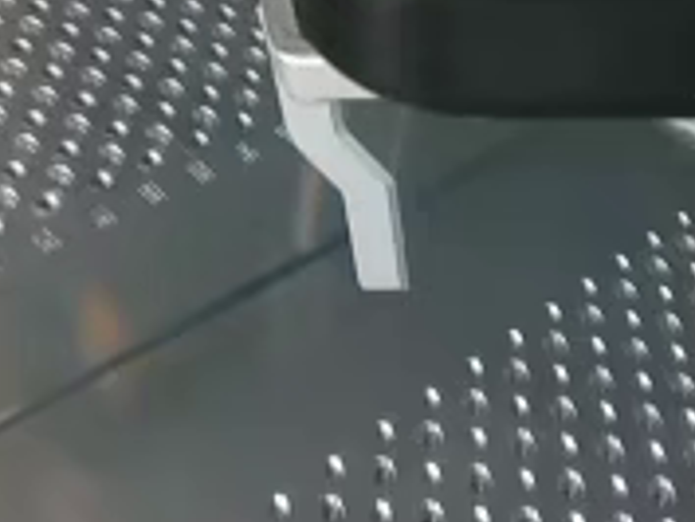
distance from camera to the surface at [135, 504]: 0.337 metres
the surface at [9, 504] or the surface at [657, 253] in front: the surface at [9, 504]
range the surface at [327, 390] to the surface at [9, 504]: 0.093 metres
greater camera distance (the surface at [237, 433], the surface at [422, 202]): the surface at [422, 202]
